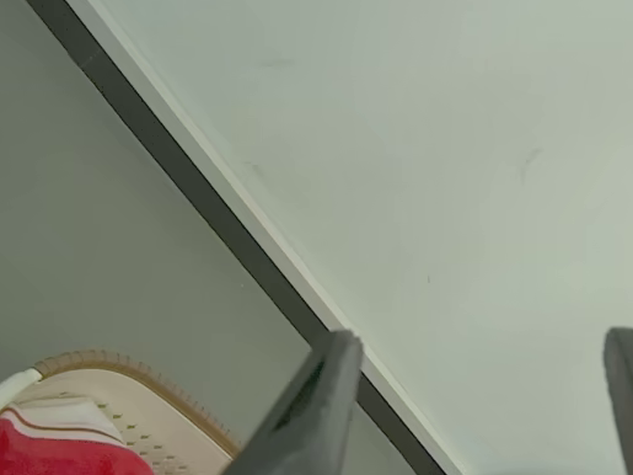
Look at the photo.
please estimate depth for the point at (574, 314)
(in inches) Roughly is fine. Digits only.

25

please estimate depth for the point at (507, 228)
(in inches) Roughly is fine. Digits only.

24

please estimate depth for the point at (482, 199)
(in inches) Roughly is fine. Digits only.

24

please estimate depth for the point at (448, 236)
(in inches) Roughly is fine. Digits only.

25

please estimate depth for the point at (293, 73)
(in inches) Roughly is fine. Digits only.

25

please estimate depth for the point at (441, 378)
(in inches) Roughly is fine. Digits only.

29

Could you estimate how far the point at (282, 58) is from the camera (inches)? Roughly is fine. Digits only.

25

